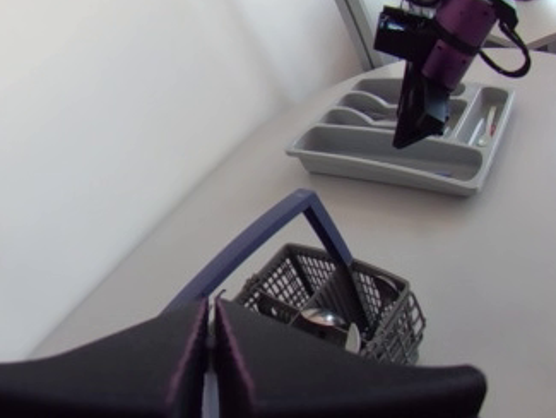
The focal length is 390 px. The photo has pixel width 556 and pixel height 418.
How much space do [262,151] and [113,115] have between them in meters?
0.339

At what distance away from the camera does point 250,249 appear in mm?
261

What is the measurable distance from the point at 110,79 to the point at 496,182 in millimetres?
727

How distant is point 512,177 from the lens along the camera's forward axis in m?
0.487

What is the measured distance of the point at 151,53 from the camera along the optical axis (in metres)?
0.772

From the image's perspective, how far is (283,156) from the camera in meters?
0.816

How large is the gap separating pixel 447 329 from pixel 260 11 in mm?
950

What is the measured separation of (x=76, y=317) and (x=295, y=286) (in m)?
0.487

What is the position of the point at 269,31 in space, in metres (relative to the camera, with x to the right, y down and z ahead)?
(-0.010, -0.503, 1.027)

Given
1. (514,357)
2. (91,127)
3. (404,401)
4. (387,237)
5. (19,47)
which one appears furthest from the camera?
(91,127)

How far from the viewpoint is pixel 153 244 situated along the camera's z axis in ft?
2.481

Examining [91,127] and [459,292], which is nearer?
[459,292]

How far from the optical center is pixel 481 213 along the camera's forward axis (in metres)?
0.469

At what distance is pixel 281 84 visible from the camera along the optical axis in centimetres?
107.8

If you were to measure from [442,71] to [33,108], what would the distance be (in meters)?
0.670

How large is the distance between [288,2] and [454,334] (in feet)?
3.438

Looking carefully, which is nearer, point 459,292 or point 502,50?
point 459,292

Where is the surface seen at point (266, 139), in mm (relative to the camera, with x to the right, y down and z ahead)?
(-27, -165, 917)

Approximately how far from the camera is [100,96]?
2.291 feet

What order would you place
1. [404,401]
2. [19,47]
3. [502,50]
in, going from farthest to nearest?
[502,50]
[19,47]
[404,401]

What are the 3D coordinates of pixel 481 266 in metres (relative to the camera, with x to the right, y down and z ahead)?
(0.243, 0.066, 0.410)

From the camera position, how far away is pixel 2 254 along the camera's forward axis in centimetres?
58.1

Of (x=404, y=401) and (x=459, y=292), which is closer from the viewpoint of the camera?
(x=404, y=401)
